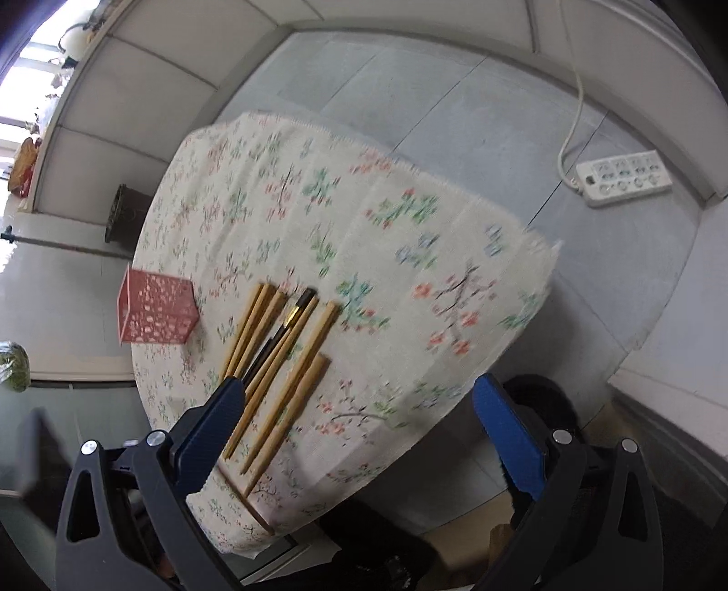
At which pixel can you see a flowered cloth, and how far away, in cm? -> (387, 237), 20.2 centimetres
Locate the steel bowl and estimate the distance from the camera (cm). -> I can't find the steel bowl in this picture.
